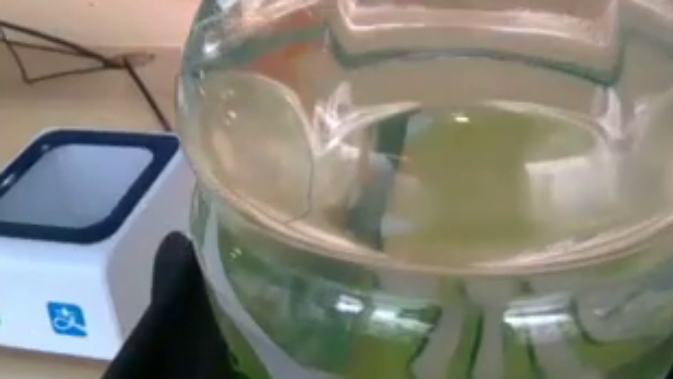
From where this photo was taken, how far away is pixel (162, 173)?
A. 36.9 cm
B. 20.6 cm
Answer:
A
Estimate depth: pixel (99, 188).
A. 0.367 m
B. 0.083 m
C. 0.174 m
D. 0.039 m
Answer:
A
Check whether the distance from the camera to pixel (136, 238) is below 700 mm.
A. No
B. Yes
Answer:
B
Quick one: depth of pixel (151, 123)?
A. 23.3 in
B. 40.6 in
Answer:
A
